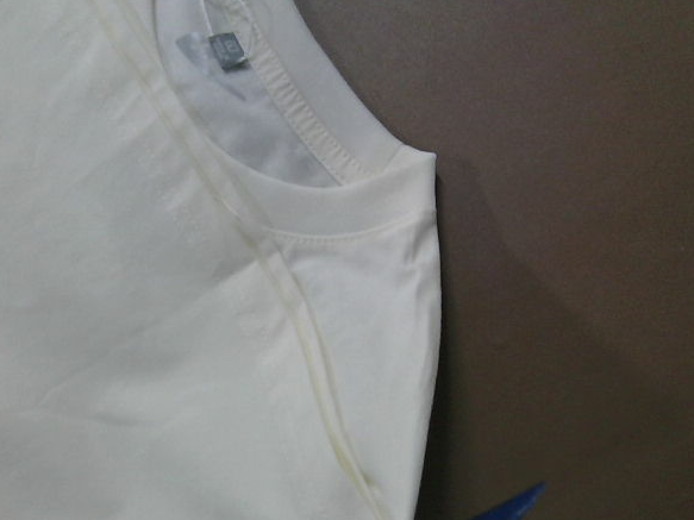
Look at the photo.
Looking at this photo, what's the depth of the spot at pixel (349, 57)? about 22.7cm
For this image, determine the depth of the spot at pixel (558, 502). about 20.7cm
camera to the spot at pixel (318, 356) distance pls about 21.0cm
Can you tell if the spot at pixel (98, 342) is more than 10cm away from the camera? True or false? true
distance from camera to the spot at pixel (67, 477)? about 23.7cm
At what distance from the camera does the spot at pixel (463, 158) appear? about 21.8cm
